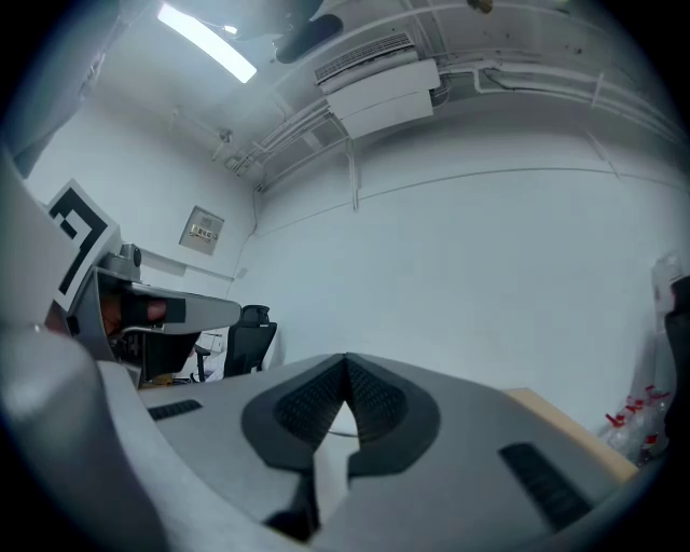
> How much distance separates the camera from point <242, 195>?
193.3 centimetres
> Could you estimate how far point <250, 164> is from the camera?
173.9 centimetres
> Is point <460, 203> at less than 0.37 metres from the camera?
no
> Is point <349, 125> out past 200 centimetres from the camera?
no
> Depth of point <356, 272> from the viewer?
110.0 centimetres
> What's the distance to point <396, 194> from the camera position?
110.9 centimetres
